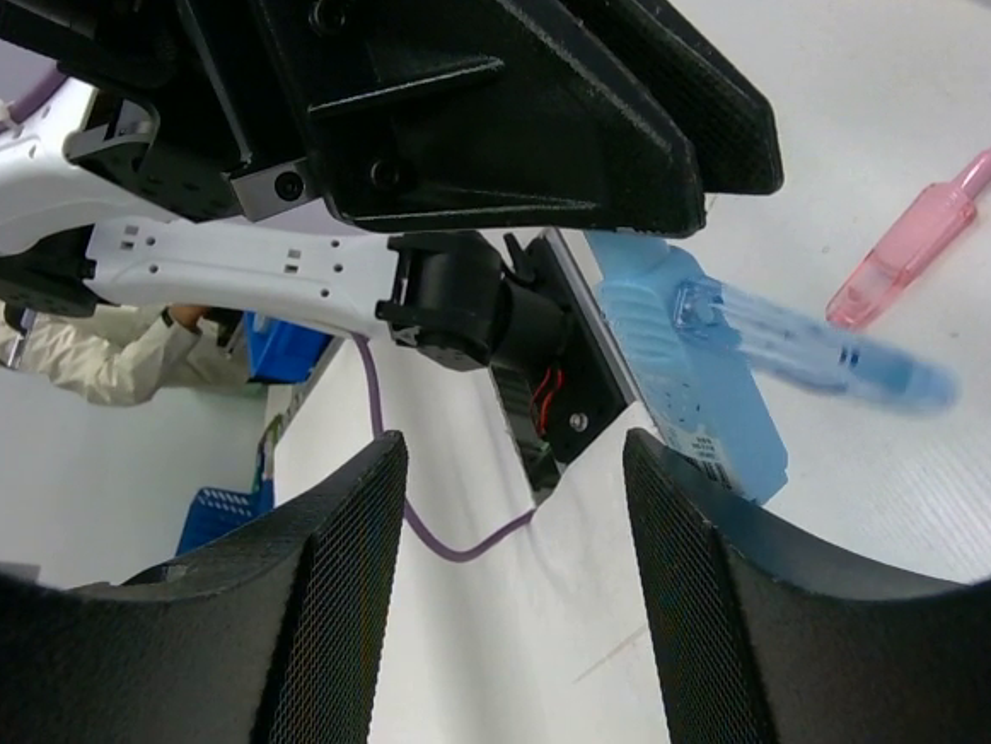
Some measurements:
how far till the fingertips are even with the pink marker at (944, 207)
The pink marker at (944, 207): 17.0 centimetres.
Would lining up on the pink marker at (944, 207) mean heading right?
yes
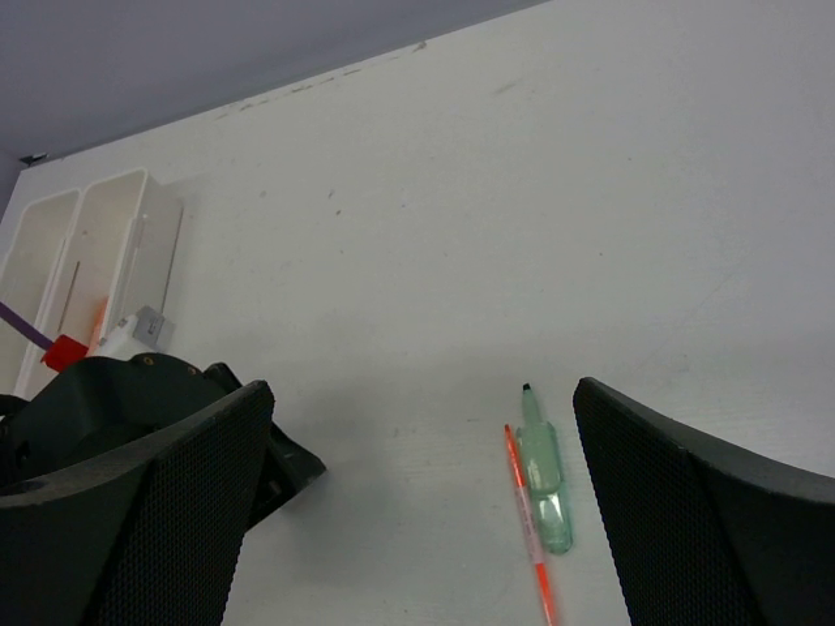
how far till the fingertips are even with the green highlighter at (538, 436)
The green highlighter at (538, 436): 8.2 centimetres.
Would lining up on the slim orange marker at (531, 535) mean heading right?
yes
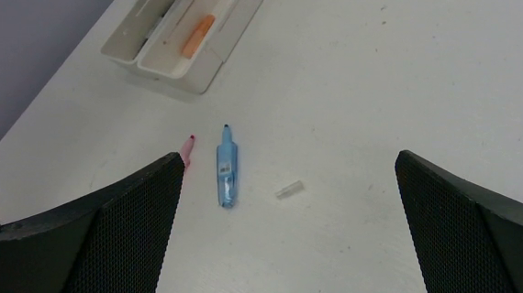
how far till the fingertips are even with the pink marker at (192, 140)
The pink marker at (192, 140): 20.3 centimetres.
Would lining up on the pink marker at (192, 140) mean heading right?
no
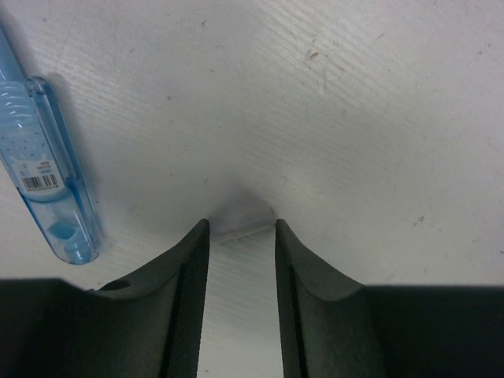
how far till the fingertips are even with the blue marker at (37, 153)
The blue marker at (37, 153): 0.9 centimetres.
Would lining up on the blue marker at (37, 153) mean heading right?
no
